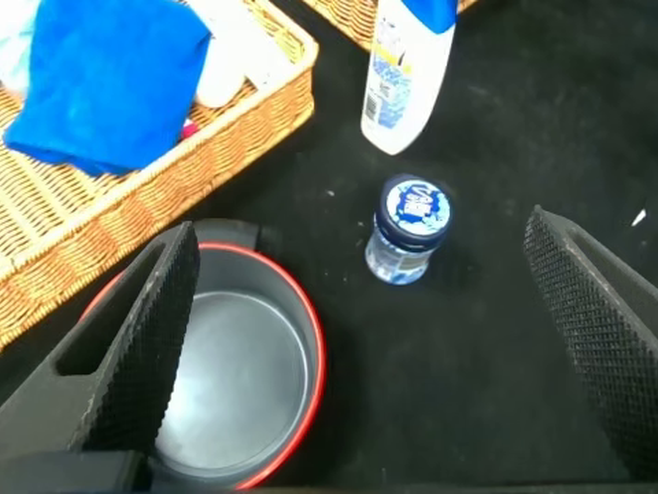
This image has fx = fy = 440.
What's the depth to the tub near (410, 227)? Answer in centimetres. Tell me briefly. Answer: About 27.4cm.
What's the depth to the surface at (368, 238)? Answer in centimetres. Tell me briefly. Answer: About 35.6cm.
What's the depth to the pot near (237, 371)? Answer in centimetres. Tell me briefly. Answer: About 30.7cm.
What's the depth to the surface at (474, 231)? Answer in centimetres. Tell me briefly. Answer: About 36.3cm.
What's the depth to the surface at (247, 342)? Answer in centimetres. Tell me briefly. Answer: About 31.6cm.
